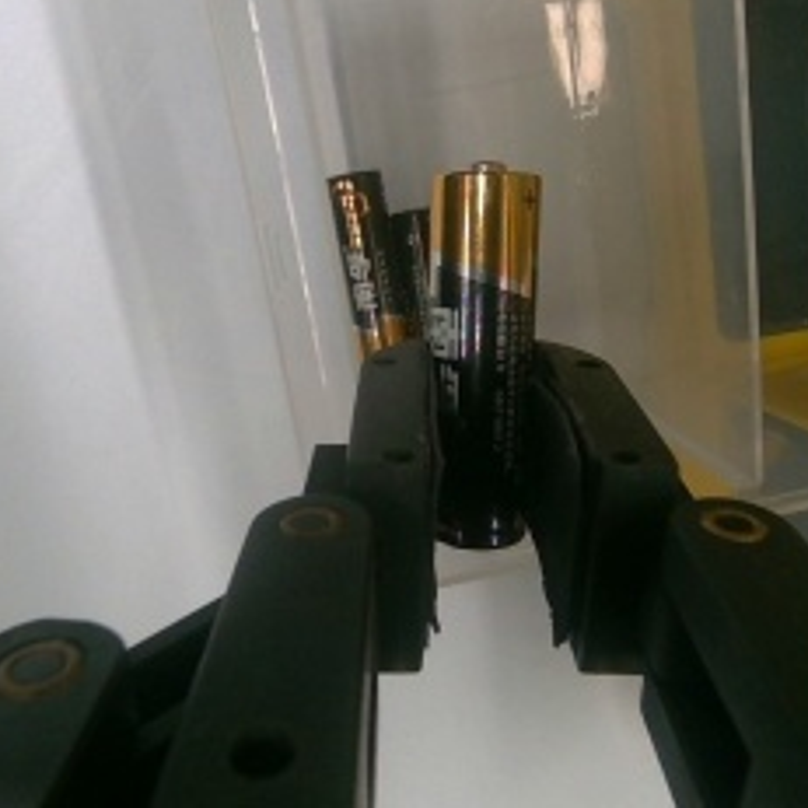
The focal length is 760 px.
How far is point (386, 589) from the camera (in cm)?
7.7
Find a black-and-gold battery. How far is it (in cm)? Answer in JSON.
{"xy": [379, 278], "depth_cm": 18.2}
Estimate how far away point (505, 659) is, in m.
0.26
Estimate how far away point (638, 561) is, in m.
0.08
